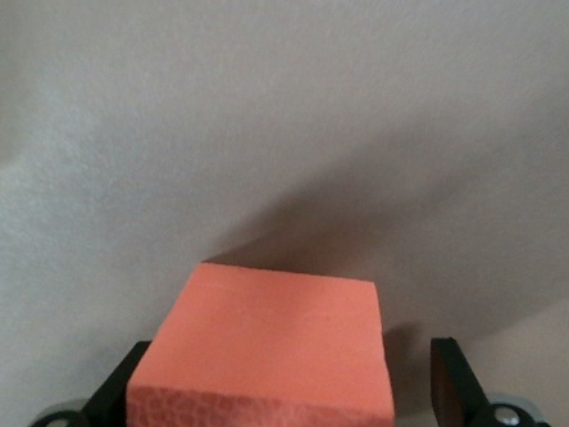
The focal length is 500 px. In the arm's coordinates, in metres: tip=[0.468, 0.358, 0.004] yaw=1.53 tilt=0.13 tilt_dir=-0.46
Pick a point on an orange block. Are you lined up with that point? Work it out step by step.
Orange block: pixel (260, 377)
Going straight down, the gripper lands at: (300, 337)
Offset right in the picture ≈ -0.003 m
Offset up in the picture ≈ 0.024 m, ignoring height (the point only appears below the landing spot because of the viewpoint)
Picture right, in the arm's axes = (cos(yaw), sin(yaw)) = (cos(1.53), sin(1.53)) = (0.041, 0.999)
Picture up, in the arm's axes = (-sin(yaw), cos(yaw)) = (-0.999, 0.041)
Move = offset right × picture right + offset up × picture up = -0.003 × (0.041, 0.999) + 0.024 × (-0.999, 0.041) = (-0.024, -0.002) m
Target = tip + move = (0.468, 0.358) + (-0.024, -0.002) = (0.444, 0.356) m
Distance to move = √((-0.024)² + (-0.002)²) = 0.024 m
Lined up (within 0.02 m)? 0.024 ≥ 0.02, so no
